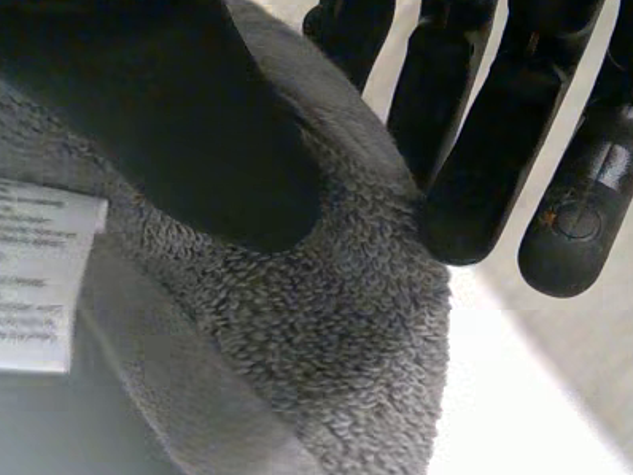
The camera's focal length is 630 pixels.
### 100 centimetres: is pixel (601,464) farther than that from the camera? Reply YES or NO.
NO.

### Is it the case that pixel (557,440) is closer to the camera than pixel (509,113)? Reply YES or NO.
NO.

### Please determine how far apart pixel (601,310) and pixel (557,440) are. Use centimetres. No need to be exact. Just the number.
12

